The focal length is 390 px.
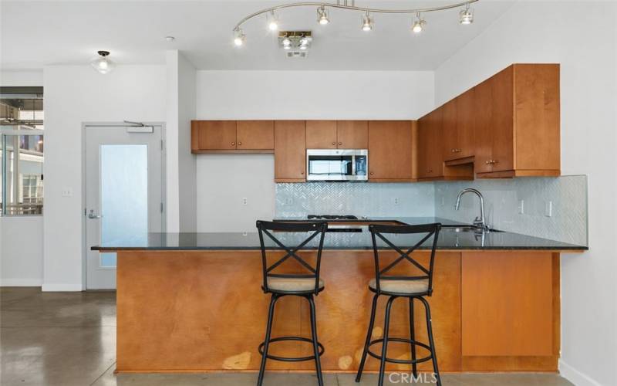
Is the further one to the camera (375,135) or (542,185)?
(375,135)

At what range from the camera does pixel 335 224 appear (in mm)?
4676

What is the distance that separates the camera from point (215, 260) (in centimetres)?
278

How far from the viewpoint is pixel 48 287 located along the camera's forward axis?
5.02 metres

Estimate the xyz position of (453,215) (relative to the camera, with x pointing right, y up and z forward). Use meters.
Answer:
(1.71, -0.26, 4.57)

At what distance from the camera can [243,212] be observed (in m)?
5.14

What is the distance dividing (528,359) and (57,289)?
5.31 m

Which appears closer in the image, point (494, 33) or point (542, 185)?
point (542, 185)

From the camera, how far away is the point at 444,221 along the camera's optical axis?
177 inches

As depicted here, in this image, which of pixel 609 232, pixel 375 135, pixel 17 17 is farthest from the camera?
pixel 375 135

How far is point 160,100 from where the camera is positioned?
503 centimetres

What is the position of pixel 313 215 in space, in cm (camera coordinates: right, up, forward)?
(7, -29, 508)

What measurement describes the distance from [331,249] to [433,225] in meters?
0.63

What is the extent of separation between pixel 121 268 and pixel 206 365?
919 millimetres

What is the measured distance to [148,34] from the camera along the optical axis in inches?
153

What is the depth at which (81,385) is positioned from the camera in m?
2.60

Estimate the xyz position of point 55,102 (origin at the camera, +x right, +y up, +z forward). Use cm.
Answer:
(-327, 117, 504)

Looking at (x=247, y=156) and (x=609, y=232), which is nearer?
(x=609, y=232)

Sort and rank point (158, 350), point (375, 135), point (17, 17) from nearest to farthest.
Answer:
1. point (158, 350)
2. point (17, 17)
3. point (375, 135)

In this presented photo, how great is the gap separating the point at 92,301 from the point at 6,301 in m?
1.01

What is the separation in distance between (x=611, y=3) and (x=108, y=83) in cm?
517

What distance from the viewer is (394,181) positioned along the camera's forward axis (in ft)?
16.0

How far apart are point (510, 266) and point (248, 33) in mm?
3156
